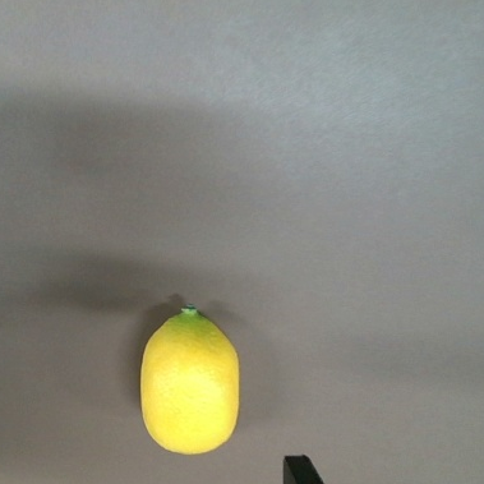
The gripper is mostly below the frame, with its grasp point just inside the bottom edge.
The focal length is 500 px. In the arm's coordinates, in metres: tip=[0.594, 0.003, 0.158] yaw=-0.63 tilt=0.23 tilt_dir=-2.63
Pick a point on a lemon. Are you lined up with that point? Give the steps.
Lemon: at (189, 370)
Where the gripper would land: (176, 297)
Gap right in the picture ≈ 0.011 m
Gap up in the picture ≈ -0.023 m
Picture right, in the arm's axes = (cos(yaw), sin(yaw)) = (cos(-0.63), sin(-0.63)) = (0.808, -0.589)
Picture up, in the arm's axes = (-sin(yaw), cos(yaw)) = (0.589, 0.808)
Move = gap right * picture right + gap up * picture up = 0.011 * (0.808, -0.589) + (-0.023) * (0.589, 0.808) = (-0.005, -0.025) m
Goal = tip + move = (0.594, 0.003) + (-0.005, -0.025) = (0.589, -0.022) m
Distance to move = sqrt((-0.005)^2 + (-0.025)^2) = 0.025 m
Lined up (within 0.02 m)? 0.025 >= 0.02, so no
